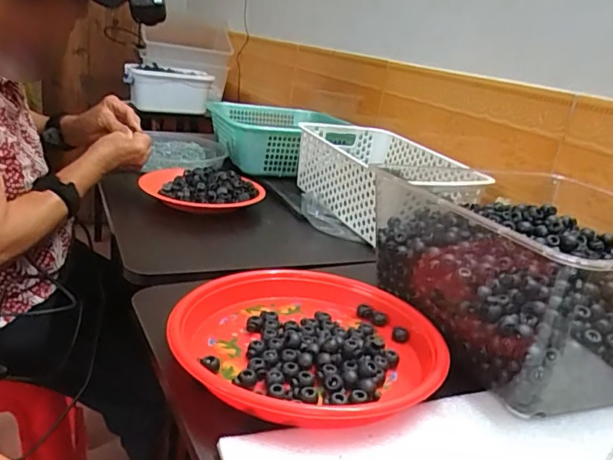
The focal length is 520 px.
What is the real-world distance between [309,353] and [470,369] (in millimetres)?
147

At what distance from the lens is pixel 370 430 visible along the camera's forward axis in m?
0.379

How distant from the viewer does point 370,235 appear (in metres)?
0.747

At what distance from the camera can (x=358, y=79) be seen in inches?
44.56

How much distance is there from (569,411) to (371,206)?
1.231 feet

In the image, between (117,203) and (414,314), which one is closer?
(414,314)

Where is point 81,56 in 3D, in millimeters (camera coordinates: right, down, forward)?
(-888, -686, 2042)

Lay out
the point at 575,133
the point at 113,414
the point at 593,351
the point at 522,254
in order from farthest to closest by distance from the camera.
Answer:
the point at 113,414 → the point at 575,133 → the point at 522,254 → the point at 593,351

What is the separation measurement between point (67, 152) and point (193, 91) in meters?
0.637

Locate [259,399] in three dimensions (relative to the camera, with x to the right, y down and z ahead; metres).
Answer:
(-0.032, 0.117, 0.356)

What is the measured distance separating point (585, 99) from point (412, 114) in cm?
38.1

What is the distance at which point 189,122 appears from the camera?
5.270 ft

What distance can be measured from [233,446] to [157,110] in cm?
128.8

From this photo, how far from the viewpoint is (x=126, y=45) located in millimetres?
1984

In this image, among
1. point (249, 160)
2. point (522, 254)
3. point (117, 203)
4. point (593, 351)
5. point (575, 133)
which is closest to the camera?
point (593, 351)

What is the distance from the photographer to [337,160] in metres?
0.796

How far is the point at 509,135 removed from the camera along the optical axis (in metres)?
0.801

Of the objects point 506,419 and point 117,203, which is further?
point 117,203

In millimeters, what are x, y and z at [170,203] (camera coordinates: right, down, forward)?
(-196, -38, 749)

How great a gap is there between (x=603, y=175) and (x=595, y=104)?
90 mm

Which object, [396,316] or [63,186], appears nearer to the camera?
[396,316]

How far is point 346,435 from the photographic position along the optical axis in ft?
1.223

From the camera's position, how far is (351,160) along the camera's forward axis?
765 mm
